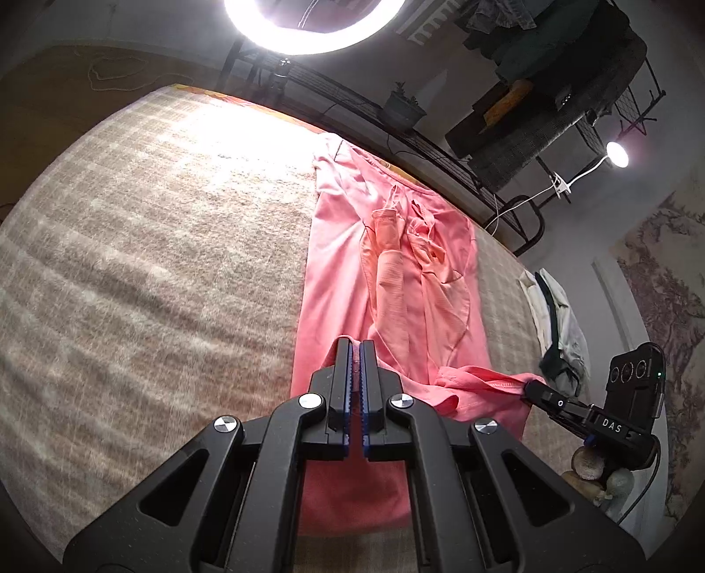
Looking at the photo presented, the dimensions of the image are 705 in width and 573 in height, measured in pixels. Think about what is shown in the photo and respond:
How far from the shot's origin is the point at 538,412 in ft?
0.98

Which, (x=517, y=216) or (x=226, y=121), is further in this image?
(x=517, y=216)

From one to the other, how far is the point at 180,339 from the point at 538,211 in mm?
1453

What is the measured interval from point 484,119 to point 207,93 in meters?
0.90

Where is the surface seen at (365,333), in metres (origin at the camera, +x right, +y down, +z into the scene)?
(0.010, 0.041, 0.205)

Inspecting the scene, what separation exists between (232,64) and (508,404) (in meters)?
0.99

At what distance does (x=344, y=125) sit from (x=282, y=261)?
1.20 meters

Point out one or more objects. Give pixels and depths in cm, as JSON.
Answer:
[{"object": "plaid bed cover", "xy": [154, 265], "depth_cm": 15.5}]

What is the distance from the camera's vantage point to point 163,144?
0.21 m

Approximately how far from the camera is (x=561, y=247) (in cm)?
123.5

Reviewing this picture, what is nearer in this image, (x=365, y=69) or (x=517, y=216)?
(x=365, y=69)

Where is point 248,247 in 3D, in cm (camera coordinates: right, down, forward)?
(-8.4, -2.6, 20.5)

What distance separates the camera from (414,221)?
1.102ft

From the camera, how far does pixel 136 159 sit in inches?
7.34

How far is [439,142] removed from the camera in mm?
1217

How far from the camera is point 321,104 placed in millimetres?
1074

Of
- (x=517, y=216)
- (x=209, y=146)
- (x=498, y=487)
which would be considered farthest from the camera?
(x=517, y=216)

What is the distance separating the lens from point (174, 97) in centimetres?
26.3
